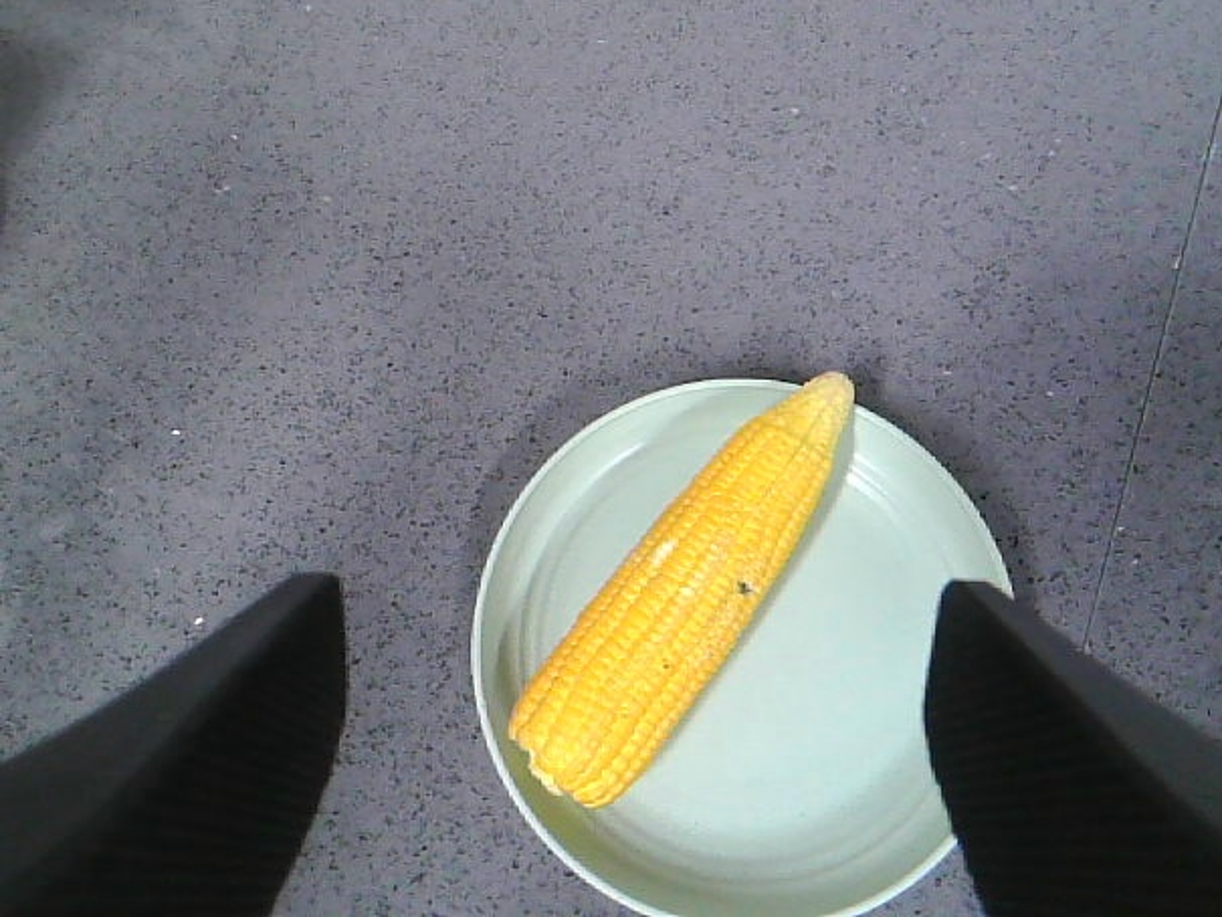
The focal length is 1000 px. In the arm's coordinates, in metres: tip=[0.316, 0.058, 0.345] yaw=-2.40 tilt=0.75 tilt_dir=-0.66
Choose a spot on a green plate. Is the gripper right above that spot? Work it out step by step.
Green plate: at (788, 804)
Going straight down, the gripper lands at: (742, 743)
Gap right in the image ≈ 0.016 m
Gap up in the image ≈ -0.021 m
Image right, in the arm's axes = (cos(yaw), sin(yaw)) = (cos(-2.40), sin(-2.40)) = (-0.737, -0.675)
Image up, in the arm's axes = (-sin(yaw), cos(yaw)) = (0.675, -0.737)
Move = gap right × image right + gap up × image up = 0.016 × (-0.737, -0.675) + (-0.021) × (0.675, -0.737) = (-0.026, 0.005) m
Goal = tip + move = (0.316, 0.058) + (-0.026, 0.005) = (0.290, 0.063) m
Distance to move = √((-0.026)² + 0.005²) = 0.026 m
Lined up (within 0.02 m)? 0.026 ≥ 0.02, so no
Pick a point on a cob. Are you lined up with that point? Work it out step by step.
Cob: at (621, 679)
Going straight down, the gripper lands at: (742, 743)
Gap right in the image ≈ -0.038 m
Gap up in the image ≈ 0.017 m
Image right, in the arm's axes = (cos(yaw), sin(yaw)) = (cos(-2.40), sin(-2.40)) = (-0.737, -0.675)
Image up, in the arm's axes = (-sin(yaw), cos(yaw)) = (0.675, -0.737)
Move = gap right × image right + gap up × image up = -0.038 × (-0.737, -0.675) + 0.017 × (0.675, -0.737) = (0.039, 0.013) m
Goal = tip + move = (0.316, 0.058) + (0.039, 0.013) = (0.355, 0.071) m
Distance to move = √(0.039² + 0.013²) = 0.041 m
Lined up (within 0.02 m)? 0.041 ≥ 0.02, so no
